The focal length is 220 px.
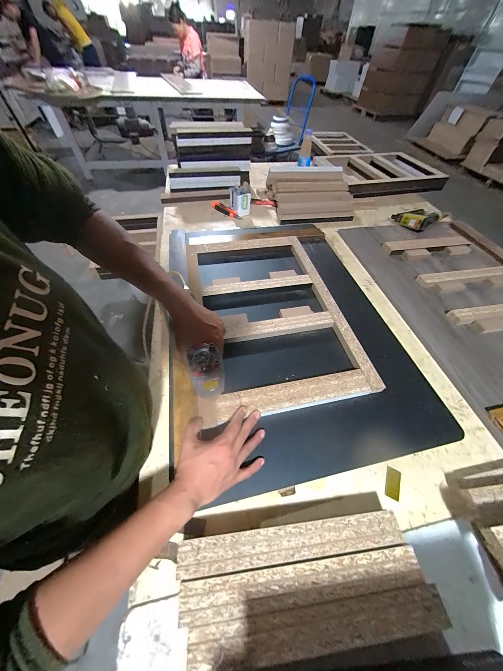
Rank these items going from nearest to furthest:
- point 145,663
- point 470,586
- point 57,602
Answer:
1. point 57,602
2. point 145,663
3. point 470,586

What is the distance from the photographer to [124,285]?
64.43 inches

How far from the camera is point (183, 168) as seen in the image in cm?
97.7

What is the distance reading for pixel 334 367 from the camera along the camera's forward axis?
0.520 meters

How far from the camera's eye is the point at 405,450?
0.405 m

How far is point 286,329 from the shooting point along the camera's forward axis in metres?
0.533

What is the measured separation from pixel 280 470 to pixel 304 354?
0.253 meters

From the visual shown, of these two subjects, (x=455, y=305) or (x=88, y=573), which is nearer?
(x=88, y=573)

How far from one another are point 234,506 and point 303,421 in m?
0.184

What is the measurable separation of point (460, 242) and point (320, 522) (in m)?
1.019

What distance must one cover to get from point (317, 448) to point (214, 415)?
0.195 m

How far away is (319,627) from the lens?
0.260 meters

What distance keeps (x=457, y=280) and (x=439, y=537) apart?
684 mm

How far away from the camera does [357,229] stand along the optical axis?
2.904ft

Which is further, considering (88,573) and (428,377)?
(428,377)

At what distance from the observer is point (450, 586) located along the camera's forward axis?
0.314 m

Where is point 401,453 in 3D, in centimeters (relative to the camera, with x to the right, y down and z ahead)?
(27.0, 21.3, 40.1)

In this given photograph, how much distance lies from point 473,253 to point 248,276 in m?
0.816

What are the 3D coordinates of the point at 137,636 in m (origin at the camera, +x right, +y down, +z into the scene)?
(-0.142, 0.376, 0.278)

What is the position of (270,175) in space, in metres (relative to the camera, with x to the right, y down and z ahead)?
(0.077, -0.658, 0.916)

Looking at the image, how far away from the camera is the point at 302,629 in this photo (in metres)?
0.259

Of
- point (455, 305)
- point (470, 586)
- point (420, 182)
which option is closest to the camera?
point (470, 586)

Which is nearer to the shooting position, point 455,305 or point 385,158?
point 455,305
